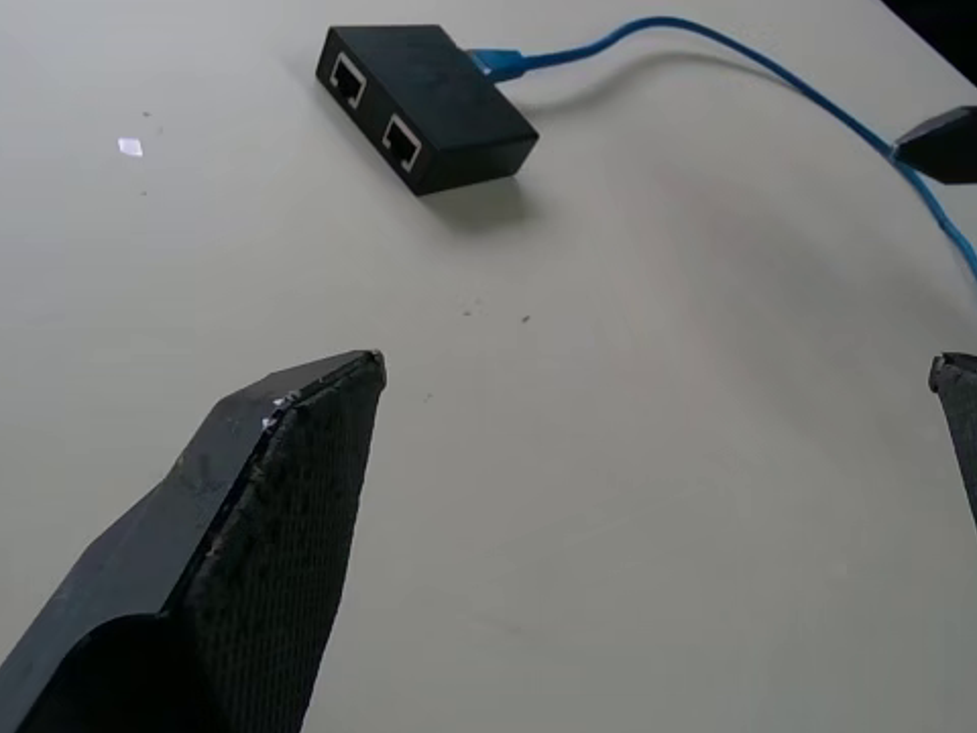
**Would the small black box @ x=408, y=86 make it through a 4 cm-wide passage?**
No

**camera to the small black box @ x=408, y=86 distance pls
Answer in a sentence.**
The range from the camera to the small black box @ x=408, y=86 is 23.8 cm.

